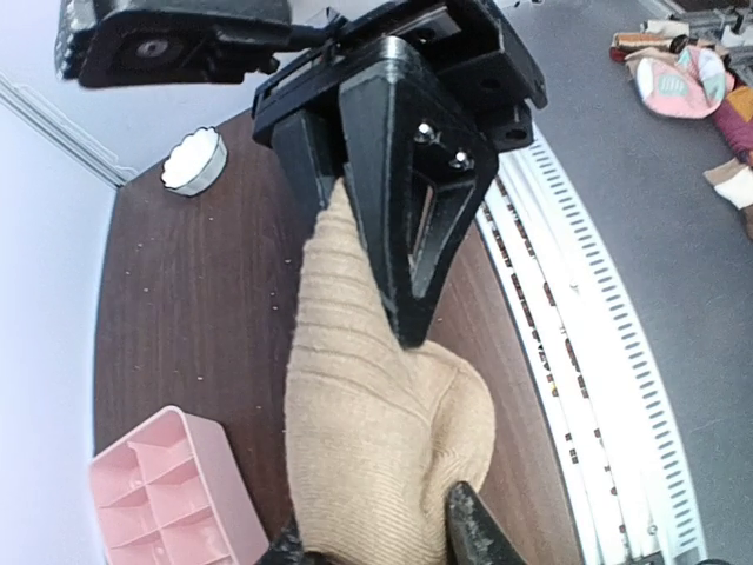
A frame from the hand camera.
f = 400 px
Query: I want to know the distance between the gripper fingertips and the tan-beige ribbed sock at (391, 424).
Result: 2.6 cm.
